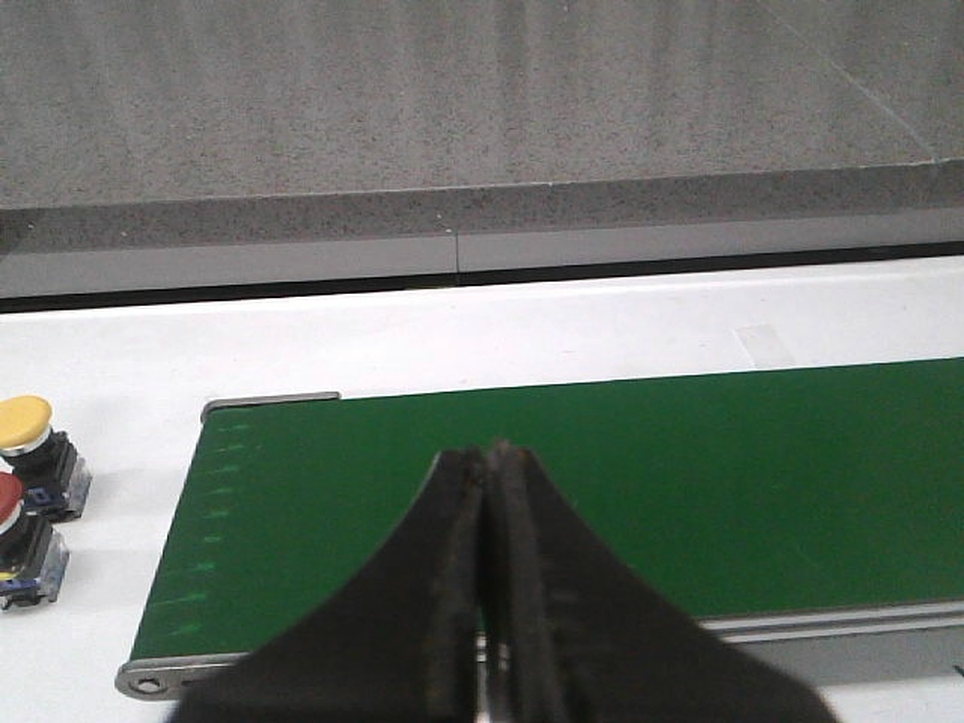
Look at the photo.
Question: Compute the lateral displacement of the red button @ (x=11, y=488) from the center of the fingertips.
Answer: left 0.236 m

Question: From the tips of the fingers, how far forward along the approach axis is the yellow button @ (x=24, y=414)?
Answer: 0.282 m

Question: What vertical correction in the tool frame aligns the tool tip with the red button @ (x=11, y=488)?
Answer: down 0.137 m

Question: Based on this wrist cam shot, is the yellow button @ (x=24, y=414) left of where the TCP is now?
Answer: yep

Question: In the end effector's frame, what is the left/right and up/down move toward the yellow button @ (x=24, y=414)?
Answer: left 0.252 m / down 0.119 m

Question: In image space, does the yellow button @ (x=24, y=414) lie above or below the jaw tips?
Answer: above

